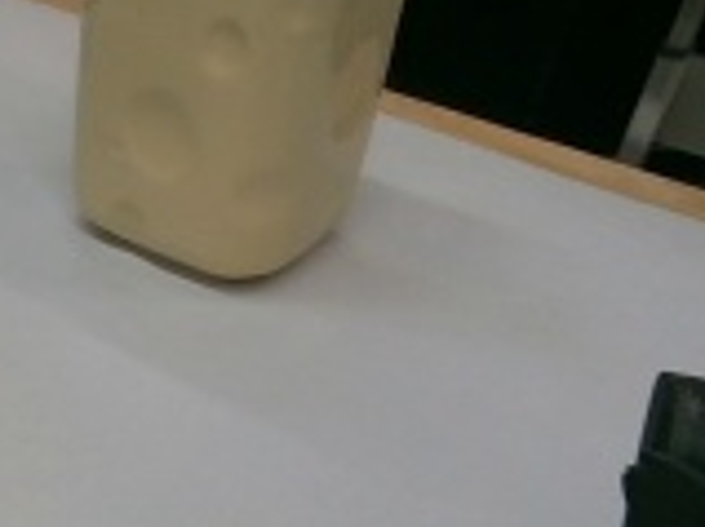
The spot at <578, 33> is it farther from camera than the yellow cup at <246, 64>? Yes
quick q: the spot at <543, 263> farther from cam than the spot at <148, 99>? Yes
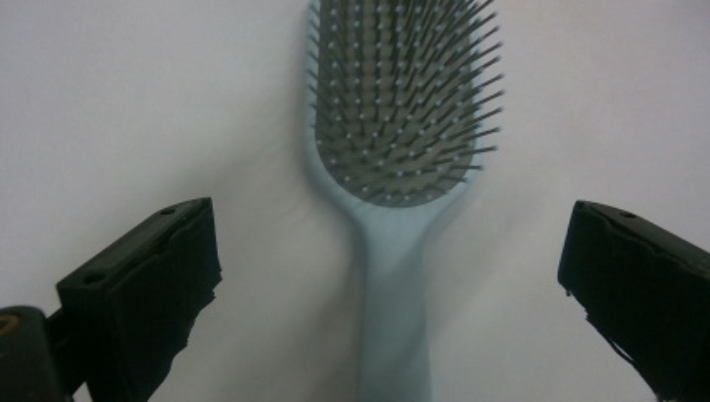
The brush at <402, 168> is it farther from camera than the spot at <573, 153>? No
